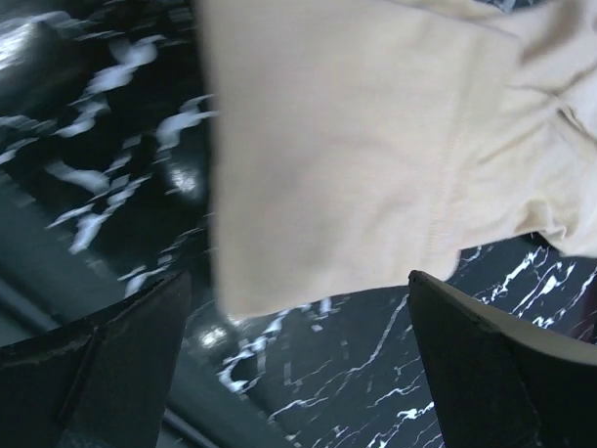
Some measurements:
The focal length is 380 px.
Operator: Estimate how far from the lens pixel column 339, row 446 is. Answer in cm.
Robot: roughly 28.7 cm
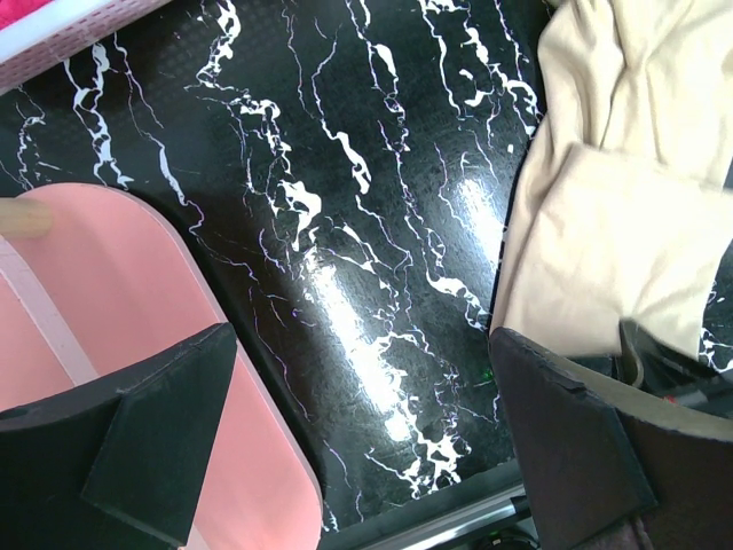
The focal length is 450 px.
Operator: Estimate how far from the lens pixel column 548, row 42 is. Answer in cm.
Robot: roughly 32.7 cm
